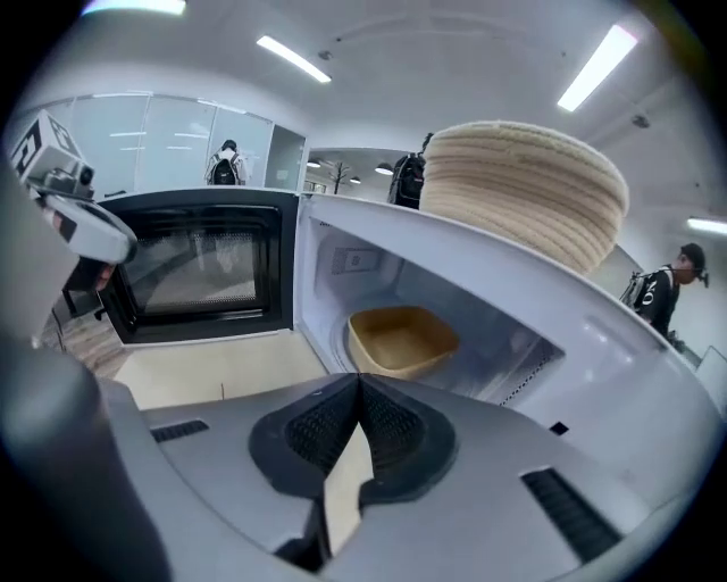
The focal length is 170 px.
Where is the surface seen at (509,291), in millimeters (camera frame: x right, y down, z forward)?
(73, 1, 70)

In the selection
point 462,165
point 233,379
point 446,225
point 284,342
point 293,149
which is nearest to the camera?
point 446,225

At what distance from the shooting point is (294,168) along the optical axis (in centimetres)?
337.2

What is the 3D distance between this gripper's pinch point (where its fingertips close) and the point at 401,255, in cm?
8.5

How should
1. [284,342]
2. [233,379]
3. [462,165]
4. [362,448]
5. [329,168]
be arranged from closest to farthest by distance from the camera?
[462,165] < [362,448] < [233,379] < [284,342] < [329,168]

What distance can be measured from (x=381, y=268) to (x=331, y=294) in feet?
0.482

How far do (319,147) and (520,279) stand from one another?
4.460m

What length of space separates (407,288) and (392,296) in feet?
0.142

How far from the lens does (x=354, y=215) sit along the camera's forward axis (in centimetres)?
14.7

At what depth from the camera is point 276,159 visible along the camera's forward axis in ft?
10.943

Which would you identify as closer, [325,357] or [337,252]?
[325,357]

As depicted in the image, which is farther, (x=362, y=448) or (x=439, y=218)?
(x=362, y=448)

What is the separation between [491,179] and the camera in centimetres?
10.5

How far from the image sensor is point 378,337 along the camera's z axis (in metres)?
0.305

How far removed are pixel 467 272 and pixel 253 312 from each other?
0.315 m

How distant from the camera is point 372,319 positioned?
0.946ft

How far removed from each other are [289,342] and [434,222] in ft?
1.025

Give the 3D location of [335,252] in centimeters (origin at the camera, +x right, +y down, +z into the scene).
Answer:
(-4.8, -6.6, 30.9)

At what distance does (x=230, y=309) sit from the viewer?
254 millimetres

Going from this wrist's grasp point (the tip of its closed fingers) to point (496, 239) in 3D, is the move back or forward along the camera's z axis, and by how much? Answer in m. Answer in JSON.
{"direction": "back", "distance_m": 0.037}

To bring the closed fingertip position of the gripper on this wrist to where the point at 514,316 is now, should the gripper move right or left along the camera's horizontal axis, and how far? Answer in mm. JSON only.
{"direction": "right", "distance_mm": 84}

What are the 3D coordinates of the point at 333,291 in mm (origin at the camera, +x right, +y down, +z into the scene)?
(-56, 6, 339)

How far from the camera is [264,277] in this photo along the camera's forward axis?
10.14 inches

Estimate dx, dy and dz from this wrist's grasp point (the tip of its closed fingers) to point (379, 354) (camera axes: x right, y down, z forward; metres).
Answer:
(0.037, 0.055, 0.167)

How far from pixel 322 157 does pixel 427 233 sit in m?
5.147

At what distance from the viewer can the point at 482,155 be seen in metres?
0.102

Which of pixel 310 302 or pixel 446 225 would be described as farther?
pixel 310 302
